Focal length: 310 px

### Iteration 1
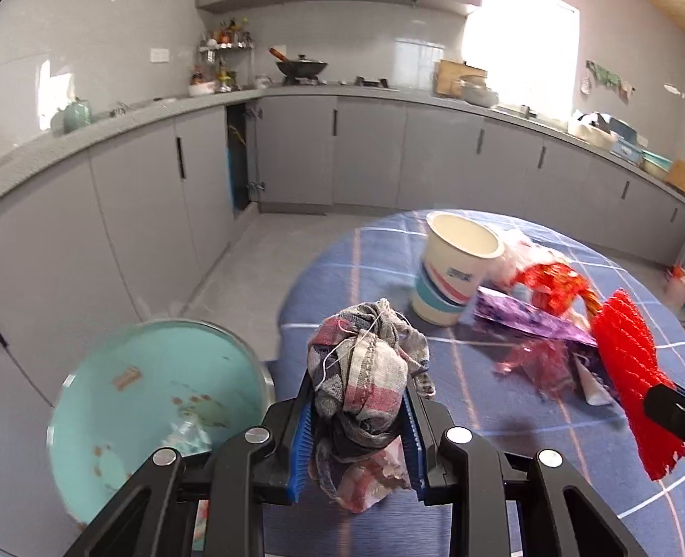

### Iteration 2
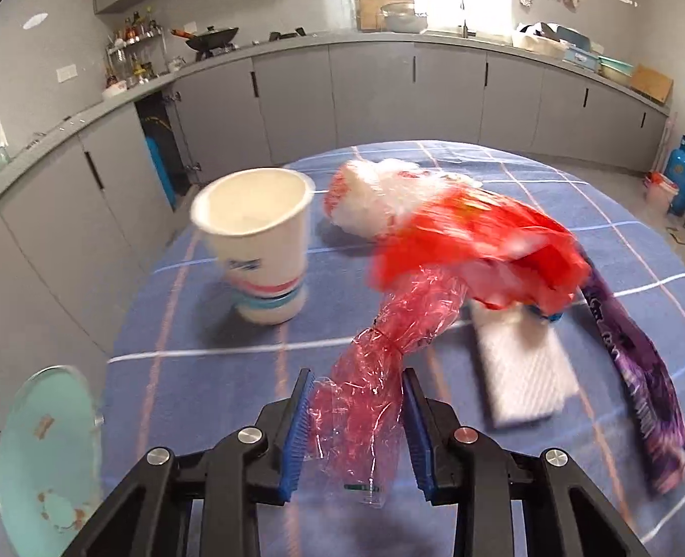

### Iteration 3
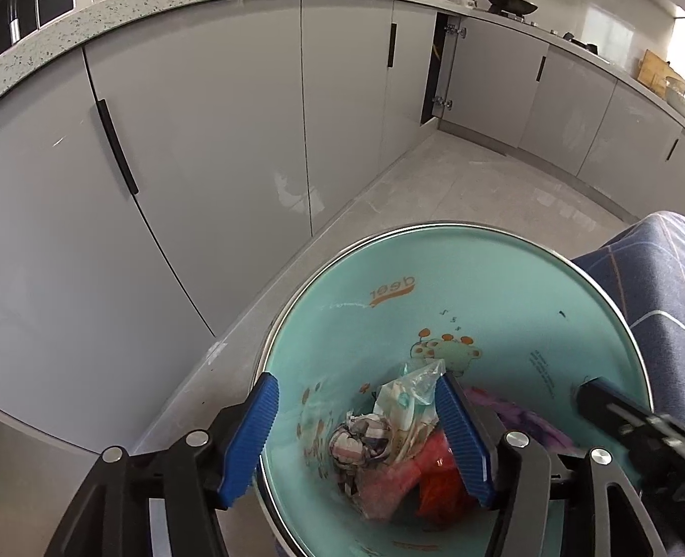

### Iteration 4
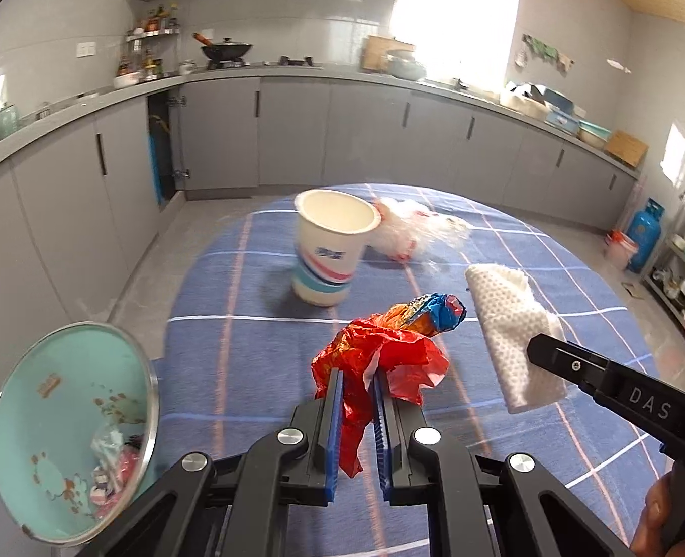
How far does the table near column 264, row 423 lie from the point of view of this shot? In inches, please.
That's 7.0 inches.

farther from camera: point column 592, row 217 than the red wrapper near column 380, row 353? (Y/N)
Y

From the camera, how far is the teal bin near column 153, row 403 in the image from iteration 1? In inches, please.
Around 11.8 inches.

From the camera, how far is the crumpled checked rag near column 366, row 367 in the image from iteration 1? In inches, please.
Roughly 3.6 inches from the viewpoint.

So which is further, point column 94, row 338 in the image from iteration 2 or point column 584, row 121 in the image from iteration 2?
That would be point column 584, row 121 in the image from iteration 2.

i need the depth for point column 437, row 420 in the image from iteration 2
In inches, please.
It's about 3.3 inches away.

